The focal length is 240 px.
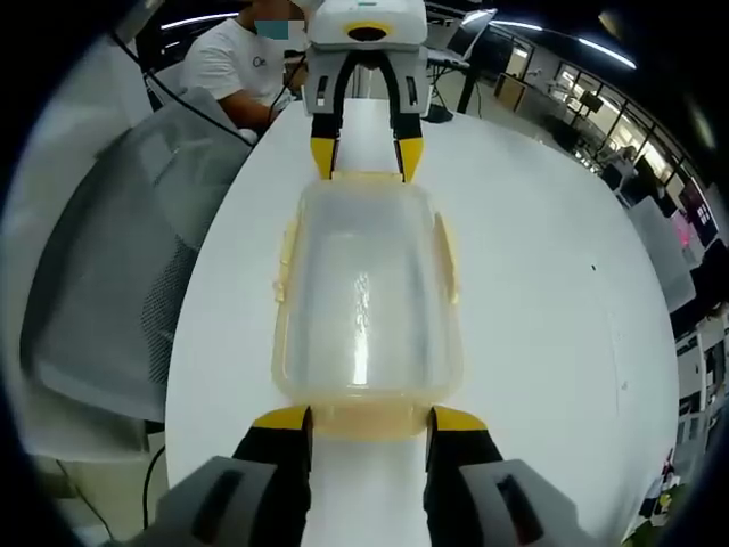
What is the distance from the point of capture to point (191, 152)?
0.770 ft

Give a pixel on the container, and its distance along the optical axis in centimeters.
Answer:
(367, 290), 20.7 centimeters

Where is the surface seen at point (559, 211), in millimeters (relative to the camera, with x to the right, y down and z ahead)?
(372, -151, 329)

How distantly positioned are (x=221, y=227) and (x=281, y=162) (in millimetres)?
143

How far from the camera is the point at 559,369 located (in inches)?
7.75

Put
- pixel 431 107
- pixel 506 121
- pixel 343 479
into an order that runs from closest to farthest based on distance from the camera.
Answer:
1. pixel 343 479
2. pixel 431 107
3. pixel 506 121

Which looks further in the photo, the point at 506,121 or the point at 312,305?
the point at 506,121

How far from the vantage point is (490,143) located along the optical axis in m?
0.413

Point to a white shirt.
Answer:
(235, 68)

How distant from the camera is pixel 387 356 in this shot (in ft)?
0.614

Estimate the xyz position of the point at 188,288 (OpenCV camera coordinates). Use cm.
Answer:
(-19.5, -0.1, 21.2)

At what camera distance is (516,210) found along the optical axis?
30.5cm

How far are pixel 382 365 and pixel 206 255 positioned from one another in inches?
8.89

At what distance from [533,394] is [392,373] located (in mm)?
158

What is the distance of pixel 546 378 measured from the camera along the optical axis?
192 millimetres

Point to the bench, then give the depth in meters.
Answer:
[547, 286], 0.246 meters

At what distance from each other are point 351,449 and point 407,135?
0.263m

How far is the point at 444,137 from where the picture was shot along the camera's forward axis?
39.1cm

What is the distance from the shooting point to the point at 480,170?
1.130 feet

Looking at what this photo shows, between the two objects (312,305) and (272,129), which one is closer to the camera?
(312,305)
